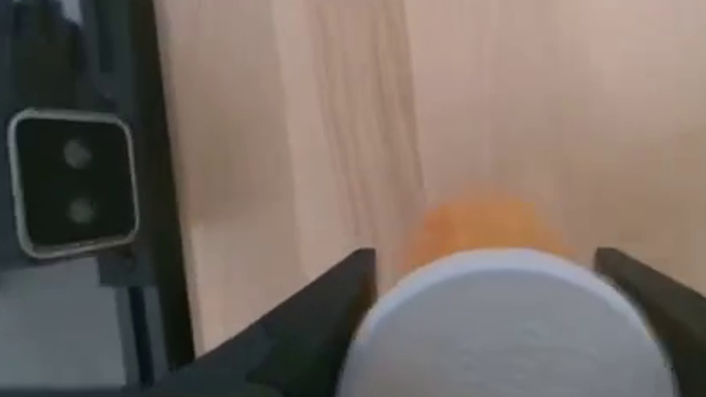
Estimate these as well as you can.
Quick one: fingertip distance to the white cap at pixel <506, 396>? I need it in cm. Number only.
3.2
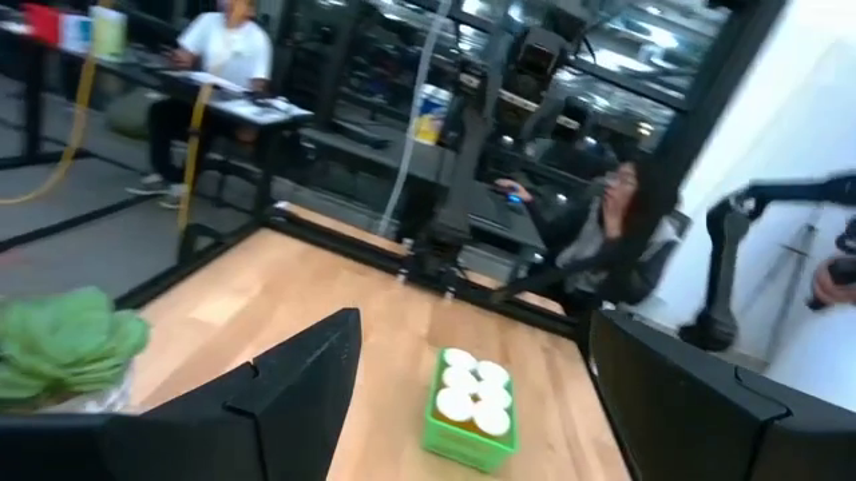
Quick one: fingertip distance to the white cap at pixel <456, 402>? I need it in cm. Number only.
44.5
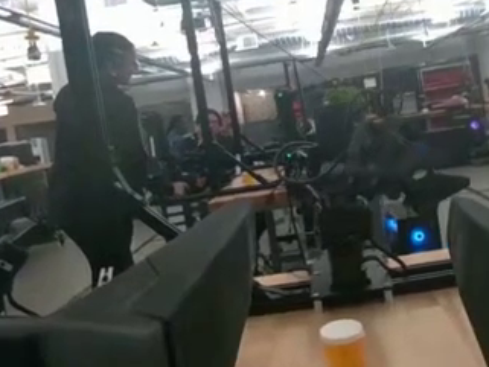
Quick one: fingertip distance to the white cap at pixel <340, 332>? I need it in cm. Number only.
44.6
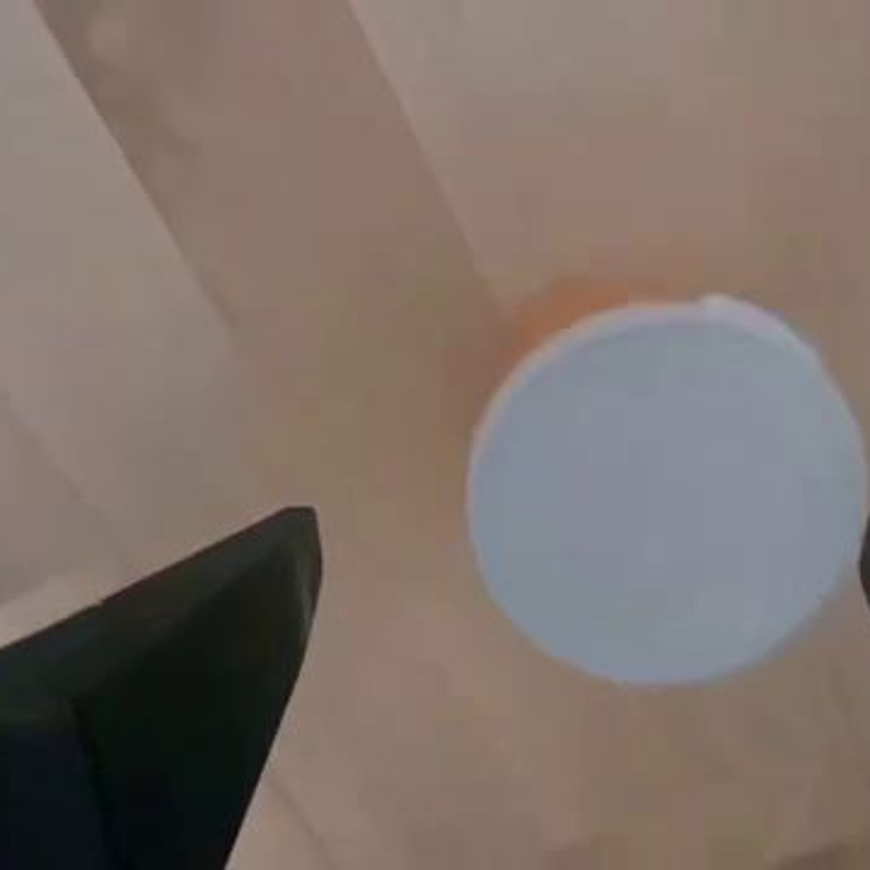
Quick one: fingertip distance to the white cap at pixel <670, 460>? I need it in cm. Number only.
2.9
